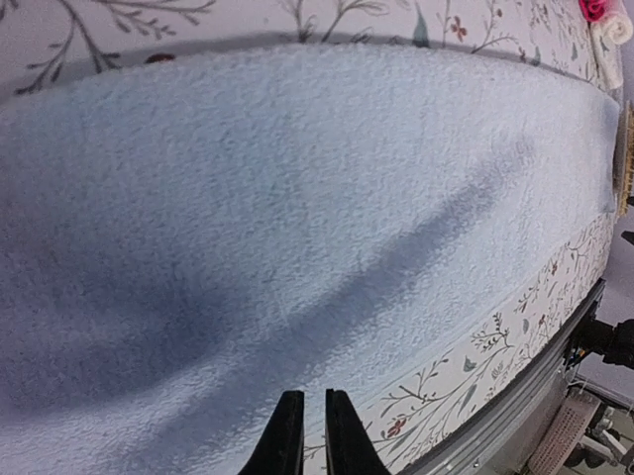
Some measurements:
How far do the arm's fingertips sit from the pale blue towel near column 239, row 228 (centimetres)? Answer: Approximately 5.9 cm.
